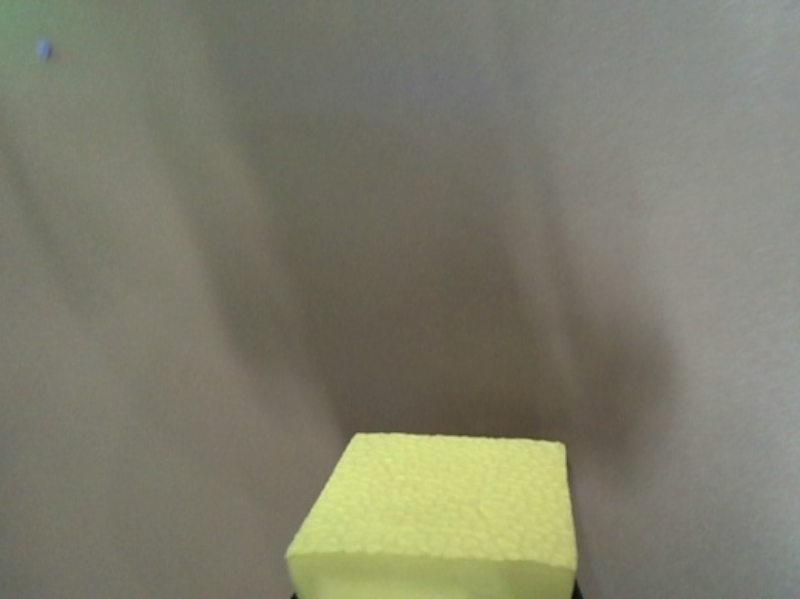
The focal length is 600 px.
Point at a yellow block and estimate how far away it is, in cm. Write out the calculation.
Pixel: (433, 551)
Endpoints: (295, 587), (572, 587)
Apparent span = 572 - 295 = 277 px
True span ≈ 5.6 cm
Distance from the camera = focal length · true span / apparent span = 600 · 5.6 / 277 = 12.1 cm
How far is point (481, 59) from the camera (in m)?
0.163
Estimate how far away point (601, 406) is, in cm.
17.7
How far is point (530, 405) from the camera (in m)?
0.183
